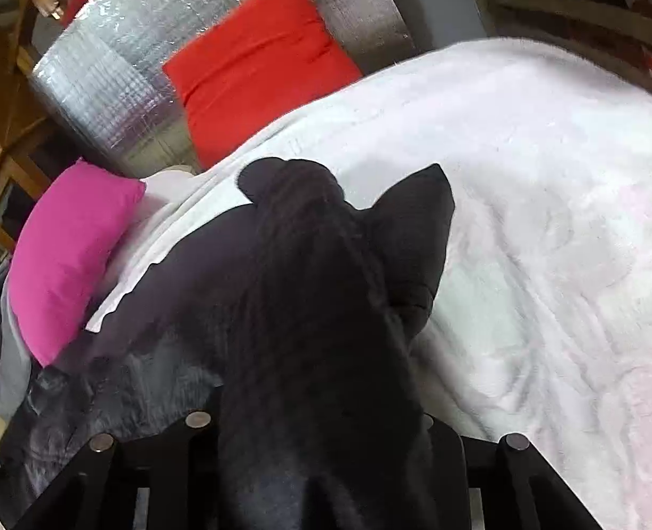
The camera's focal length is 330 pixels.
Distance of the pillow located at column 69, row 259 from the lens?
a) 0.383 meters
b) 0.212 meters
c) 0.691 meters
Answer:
a) 0.383 meters
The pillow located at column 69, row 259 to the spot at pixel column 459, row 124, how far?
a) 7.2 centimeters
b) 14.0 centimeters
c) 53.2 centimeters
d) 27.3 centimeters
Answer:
c) 53.2 centimeters
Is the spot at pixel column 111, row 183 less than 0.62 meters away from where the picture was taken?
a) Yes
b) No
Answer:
a) Yes
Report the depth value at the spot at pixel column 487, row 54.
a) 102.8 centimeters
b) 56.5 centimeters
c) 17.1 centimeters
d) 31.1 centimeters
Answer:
d) 31.1 centimeters
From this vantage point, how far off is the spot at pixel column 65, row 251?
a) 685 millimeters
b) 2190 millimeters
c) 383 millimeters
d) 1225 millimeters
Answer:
c) 383 millimeters
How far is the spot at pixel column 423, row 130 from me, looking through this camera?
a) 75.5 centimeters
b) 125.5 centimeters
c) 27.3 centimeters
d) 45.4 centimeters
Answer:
c) 27.3 centimeters
